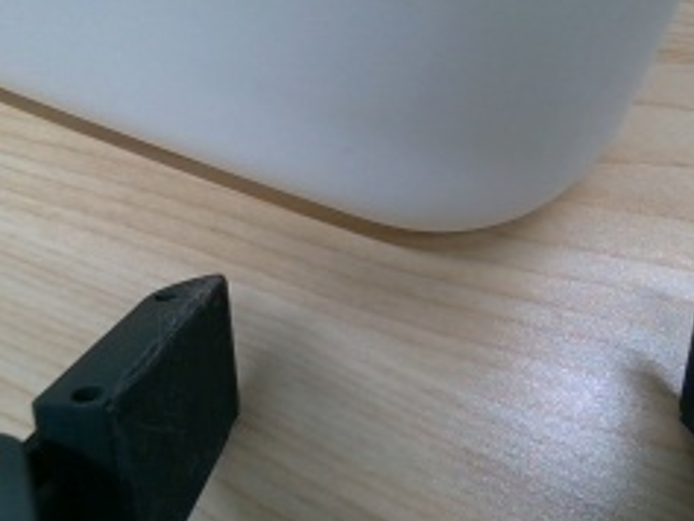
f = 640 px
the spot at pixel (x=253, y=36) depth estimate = 3.3 inches.
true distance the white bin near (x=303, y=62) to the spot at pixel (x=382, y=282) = 1.7 inches.
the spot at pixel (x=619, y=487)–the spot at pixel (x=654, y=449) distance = 0.3 inches.
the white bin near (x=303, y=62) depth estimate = 3.3 inches.
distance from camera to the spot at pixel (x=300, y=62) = 3.3 inches.
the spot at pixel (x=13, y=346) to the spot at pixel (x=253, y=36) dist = 2.7 inches.
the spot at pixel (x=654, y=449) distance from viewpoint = 3.7 inches.
